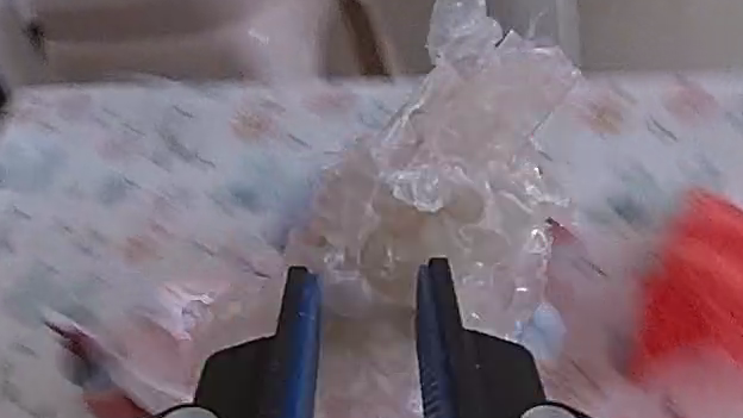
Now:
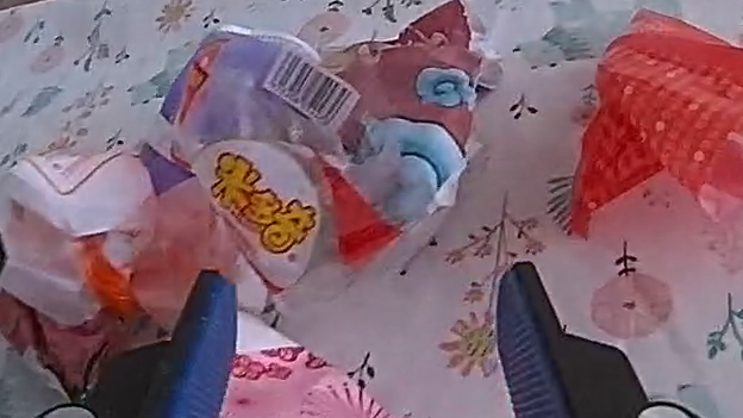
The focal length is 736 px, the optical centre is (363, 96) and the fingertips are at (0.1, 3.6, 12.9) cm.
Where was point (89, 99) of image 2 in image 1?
[170, 200]
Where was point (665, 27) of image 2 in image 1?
[717, 210]
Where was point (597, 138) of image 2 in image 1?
[656, 306]
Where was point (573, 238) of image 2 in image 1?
[632, 388]
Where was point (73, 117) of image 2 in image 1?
[152, 215]
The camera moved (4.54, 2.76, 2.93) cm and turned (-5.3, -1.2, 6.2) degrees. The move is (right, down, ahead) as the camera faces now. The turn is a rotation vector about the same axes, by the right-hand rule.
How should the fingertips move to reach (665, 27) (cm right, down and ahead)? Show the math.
In image 1: (717, 210)
Lens distortion: too large to triangulate
Depth ~ 22.9 cm
Right of the camera ~ 10.0 cm
Down from the camera ~ -2.3 cm
From the fingertips = (right, down, depth) - fingertips = (10.0, -2.3, 22.9) - (0.1, 3.6, 12.9) = (9.9, -5.9, 10.0) cm
If I closed now, would that point be between the fingertips? no
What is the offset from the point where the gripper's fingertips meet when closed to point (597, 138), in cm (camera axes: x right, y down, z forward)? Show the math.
In image 1: (656, 306)
Lens distortion: too large to triangulate
Depth ~ 19.8 cm
Right of the camera ~ 6.5 cm
Down from the camera ~ 1.2 cm
From the fingertips = (right, down, depth) - fingertips = (6.5, 1.2, 19.8) - (0.1, 3.6, 12.9) = (6.4, -2.4, 6.9) cm
If I closed now, would that point be between the fingertips? no
